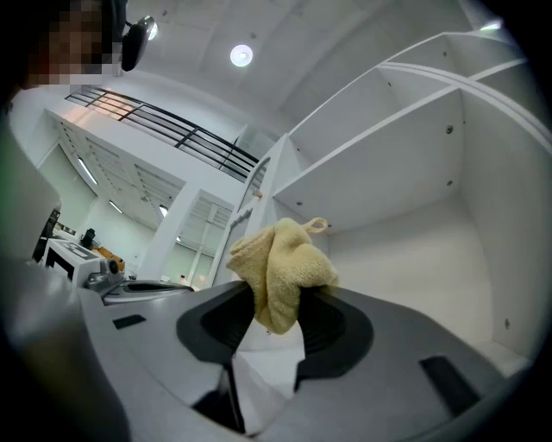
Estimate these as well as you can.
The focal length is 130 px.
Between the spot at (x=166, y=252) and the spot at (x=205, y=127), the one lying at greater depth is the spot at (x=205, y=127).
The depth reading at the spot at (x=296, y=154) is 0.44 metres.
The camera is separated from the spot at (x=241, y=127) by 3.21 metres.
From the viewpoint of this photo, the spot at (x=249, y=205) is 0.36 metres away.
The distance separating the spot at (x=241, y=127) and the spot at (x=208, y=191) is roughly 2.64 metres.
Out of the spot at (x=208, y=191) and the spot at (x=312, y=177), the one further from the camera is the spot at (x=208, y=191).
